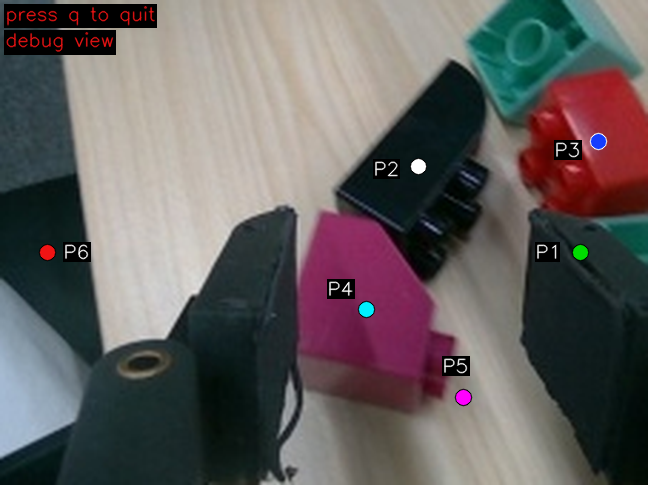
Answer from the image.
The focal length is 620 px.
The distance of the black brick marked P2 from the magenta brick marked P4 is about 1.4 inches.
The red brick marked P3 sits 5.3 inches from the camera.
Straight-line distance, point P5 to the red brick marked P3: 2.6 inches.
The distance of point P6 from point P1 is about 9.4 inches.
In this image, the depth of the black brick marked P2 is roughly 5.4 inches.
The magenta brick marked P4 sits 4.9 inches from the camera.
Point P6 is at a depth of 10.5 inches.
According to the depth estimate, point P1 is 3.2 inches from the camera.
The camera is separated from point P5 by 5.6 inches.
